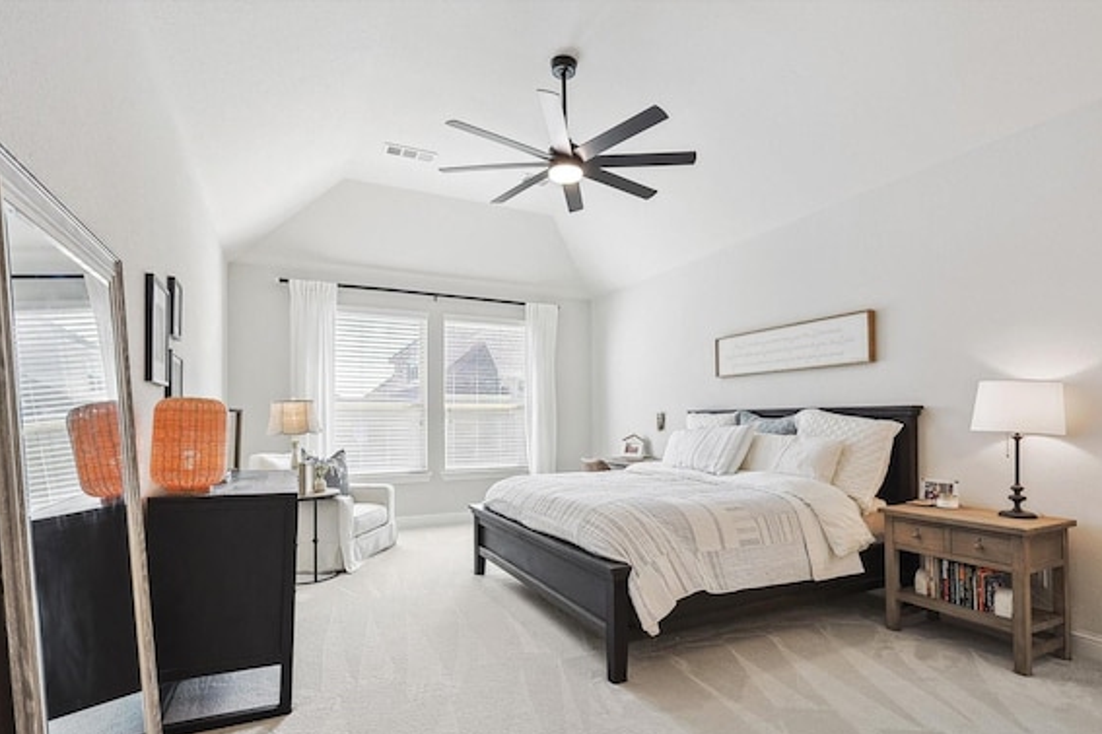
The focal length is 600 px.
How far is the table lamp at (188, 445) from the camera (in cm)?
226.6
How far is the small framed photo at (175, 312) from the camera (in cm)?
293.3
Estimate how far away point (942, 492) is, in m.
3.336
